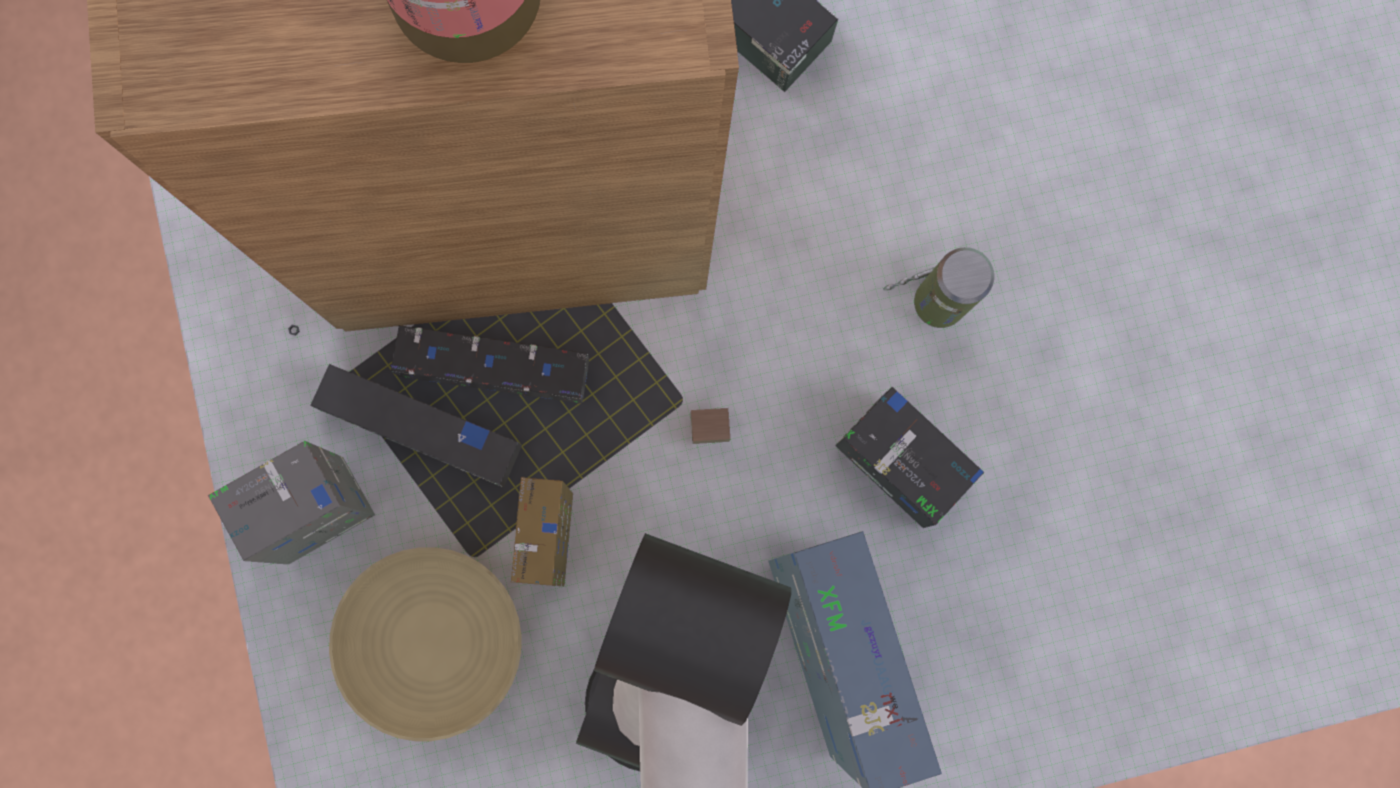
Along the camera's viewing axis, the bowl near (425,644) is 143 cm out.
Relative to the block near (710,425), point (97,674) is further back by 88 cm.
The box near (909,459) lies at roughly 140 cm from the camera.
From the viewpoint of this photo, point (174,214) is 148 cm away.
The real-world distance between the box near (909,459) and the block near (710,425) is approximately 19 cm.
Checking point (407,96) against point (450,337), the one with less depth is point (407,96).
